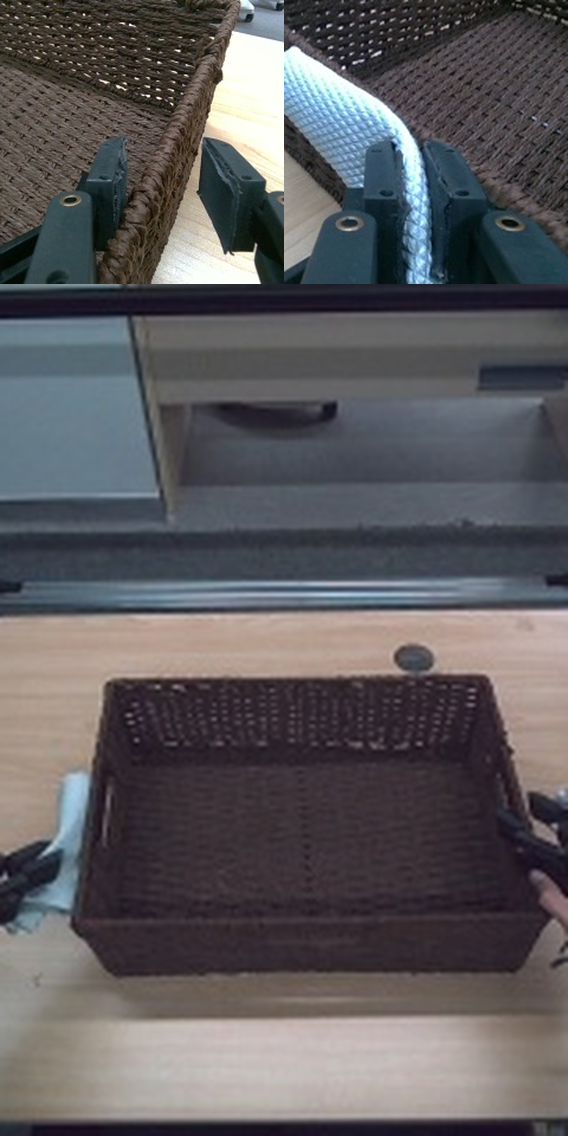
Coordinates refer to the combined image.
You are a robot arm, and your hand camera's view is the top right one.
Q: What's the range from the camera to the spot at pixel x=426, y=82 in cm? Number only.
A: 35
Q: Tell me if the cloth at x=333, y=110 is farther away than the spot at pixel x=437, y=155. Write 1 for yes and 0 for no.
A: 1
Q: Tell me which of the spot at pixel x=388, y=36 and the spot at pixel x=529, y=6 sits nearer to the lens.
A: spot at pixel x=388, y=36
